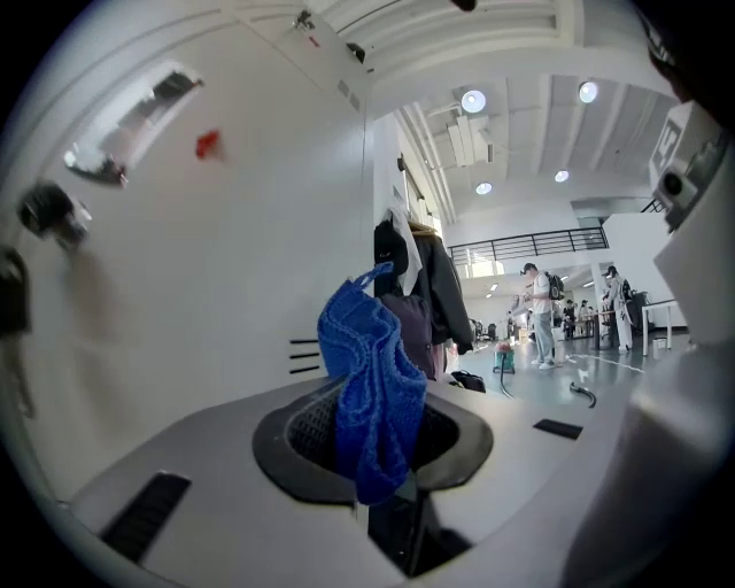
Q: For this image, determine the depth of pixel (342, 176). Measure in m.
A: From the lens, pixel (342, 176) is about 0.19m away.
Q: For this image, determine the depth of pixel (430, 372). Measure in m.
A: From the lens, pixel (430, 372) is about 0.53m away.
Q: For this image, determine the depth of pixel (511, 349). Measure in m.
A: From the lens, pixel (511, 349) is about 2.05m away.
Q: For this image, determine the depth of pixel (432, 139). Measure in m.
A: From the lens, pixel (432, 139) is about 3.04m away.
